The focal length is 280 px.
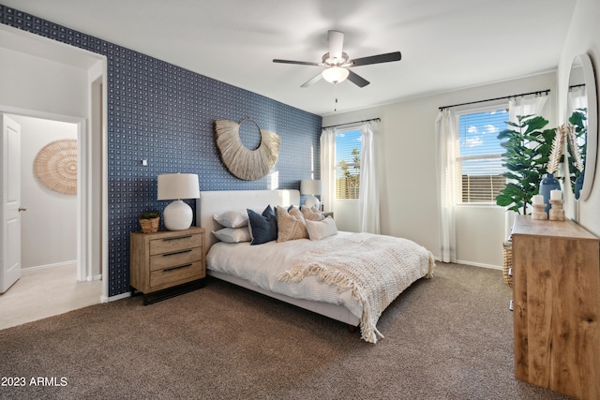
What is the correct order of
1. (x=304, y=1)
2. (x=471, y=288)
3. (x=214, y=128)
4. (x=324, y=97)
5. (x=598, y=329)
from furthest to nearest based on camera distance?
(x=324, y=97)
(x=214, y=128)
(x=471, y=288)
(x=304, y=1)
(x=598, y=329)

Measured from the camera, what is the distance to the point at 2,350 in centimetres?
197

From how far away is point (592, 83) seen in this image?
1.75 metres

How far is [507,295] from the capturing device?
9.81 feet

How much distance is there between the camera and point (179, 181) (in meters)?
2.96

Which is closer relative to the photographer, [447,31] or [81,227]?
[447,31]

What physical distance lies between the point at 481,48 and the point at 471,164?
1736mm

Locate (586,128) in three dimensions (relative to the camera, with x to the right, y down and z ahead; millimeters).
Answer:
(1855, -462, 1805)

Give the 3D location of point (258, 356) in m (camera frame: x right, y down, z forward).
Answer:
(-0.29, 1.08, 1.92)

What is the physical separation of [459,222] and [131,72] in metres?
4.78

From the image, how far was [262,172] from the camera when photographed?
4477 millimetres

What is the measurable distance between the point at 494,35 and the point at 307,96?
100 inches

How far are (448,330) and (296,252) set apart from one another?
146 cm

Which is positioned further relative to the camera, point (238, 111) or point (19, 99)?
point (238, 111)

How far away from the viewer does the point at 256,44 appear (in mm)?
2924

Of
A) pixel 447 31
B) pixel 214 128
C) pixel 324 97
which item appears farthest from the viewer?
pixel 324 97

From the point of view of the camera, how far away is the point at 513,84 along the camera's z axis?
3842 mm

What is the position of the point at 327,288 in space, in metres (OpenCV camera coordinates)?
(0.22, 0.71, 2.22)

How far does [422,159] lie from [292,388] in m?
3.98

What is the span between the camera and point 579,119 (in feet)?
6.44

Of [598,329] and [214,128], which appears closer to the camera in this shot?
[598,329]

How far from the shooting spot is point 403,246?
10.4ft

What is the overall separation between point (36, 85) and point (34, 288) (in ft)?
7.64
